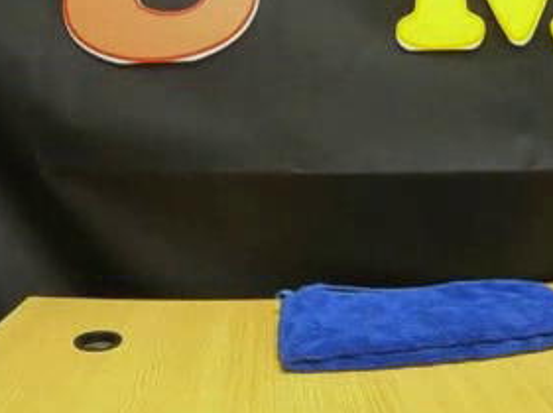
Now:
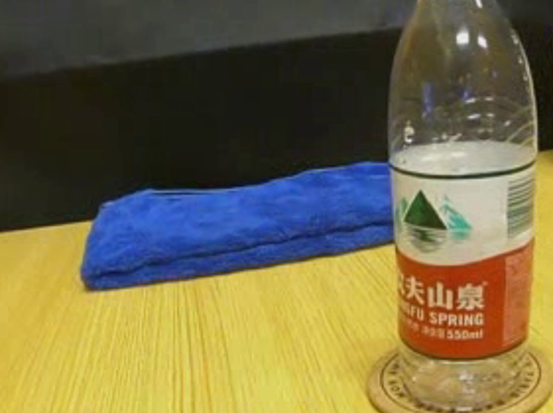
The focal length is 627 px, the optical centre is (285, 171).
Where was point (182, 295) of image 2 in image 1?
[366, 385]
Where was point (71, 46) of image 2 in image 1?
[266, 150]
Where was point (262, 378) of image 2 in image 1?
out of view
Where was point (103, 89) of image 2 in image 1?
[290, 192]
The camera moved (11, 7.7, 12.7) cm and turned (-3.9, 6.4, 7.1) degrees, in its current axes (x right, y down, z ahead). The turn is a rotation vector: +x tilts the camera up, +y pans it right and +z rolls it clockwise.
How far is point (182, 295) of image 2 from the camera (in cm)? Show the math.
In image 1: (366, 385)
Lens distortion: too large to triangulate
Depth: about 43.2 cm
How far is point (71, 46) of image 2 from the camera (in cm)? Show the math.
In image 1: (266, 150)
Lens distortion: too large to triangulate
Depth: about 61.6 cm
